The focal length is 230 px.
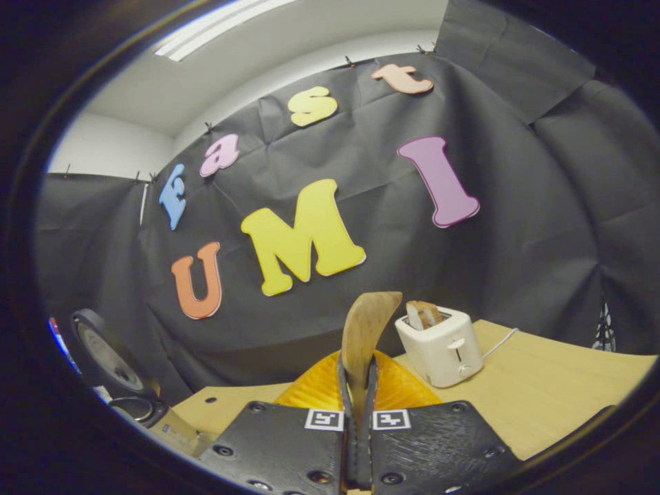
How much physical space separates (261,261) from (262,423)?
2.300ft

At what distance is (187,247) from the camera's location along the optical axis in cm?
87.6

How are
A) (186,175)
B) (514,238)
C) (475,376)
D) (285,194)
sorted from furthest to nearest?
(186,175)
(285,194)
(514,238)
(475,376)

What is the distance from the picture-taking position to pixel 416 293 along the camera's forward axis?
573mm

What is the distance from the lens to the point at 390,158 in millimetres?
624

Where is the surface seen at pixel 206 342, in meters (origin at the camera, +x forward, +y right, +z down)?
(0.758, -0.528, 0.425)

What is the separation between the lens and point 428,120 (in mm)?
585

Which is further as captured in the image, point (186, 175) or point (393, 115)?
point (186, 175)

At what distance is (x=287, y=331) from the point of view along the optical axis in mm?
662

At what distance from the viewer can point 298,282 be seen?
67.4 cm

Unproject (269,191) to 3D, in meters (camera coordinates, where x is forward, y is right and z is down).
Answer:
(0.758, -0.215, -0.225)

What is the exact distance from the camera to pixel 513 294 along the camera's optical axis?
497mm

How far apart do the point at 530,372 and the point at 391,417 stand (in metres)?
0.437

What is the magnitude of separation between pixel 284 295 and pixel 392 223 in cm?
40.4

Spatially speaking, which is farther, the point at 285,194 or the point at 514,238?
the point at 285,194

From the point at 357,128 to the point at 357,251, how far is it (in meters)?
0.486

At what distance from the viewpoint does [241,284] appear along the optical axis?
743 millimetres

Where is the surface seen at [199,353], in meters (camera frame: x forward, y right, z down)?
(0.774, -0.604, 0.507)

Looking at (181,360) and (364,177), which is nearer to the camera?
(364,177)

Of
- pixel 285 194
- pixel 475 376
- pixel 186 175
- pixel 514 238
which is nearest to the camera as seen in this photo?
pixel 475 376

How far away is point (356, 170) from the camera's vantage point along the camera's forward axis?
0.657m

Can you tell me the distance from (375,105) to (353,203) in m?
0.457

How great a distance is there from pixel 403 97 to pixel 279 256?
0.782 metres
